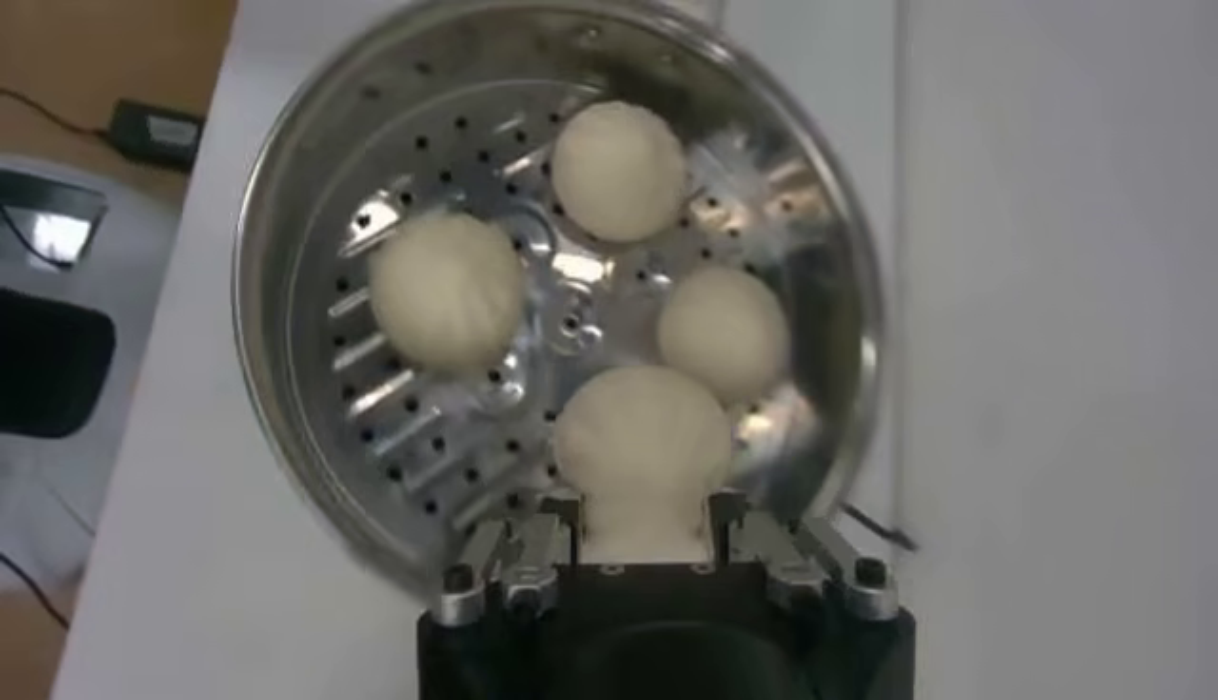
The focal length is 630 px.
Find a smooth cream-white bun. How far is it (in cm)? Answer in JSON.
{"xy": [619, 155], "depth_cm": 32.4}
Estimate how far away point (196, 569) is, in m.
0.399
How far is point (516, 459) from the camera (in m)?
0.323
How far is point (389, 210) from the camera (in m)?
0.325
